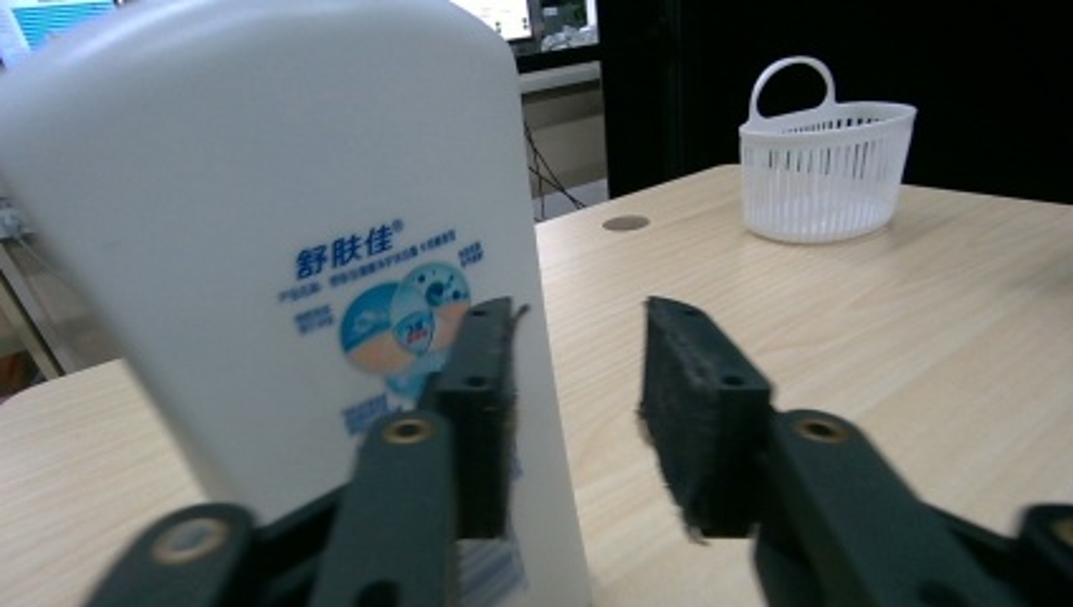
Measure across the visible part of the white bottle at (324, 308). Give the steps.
True size: about 8.2 cm
Edges: (118, 338), (537, 279)
Apparent size = sqrt((537 - 118)^2 + (338 - 279)^2) = 423 px
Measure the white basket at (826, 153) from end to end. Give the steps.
True size: about 12.6 cm
Edges: (743, 137), (901, 172)
Apparent size = sqrt((901 - 743)^2 + (172 - 137)^2) = 162 px
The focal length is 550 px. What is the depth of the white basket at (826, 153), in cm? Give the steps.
Distance = focal length * true size / apparent size = 550 * 12.6 / 162 = 42.8 cm
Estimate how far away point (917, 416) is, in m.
0.268
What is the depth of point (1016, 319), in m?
0.329
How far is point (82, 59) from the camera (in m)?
0.079
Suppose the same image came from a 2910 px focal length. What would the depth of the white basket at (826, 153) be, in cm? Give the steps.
Distance = focal length * true size / apparent size = 2910 * 12.6 / 162 = 226.3 cm
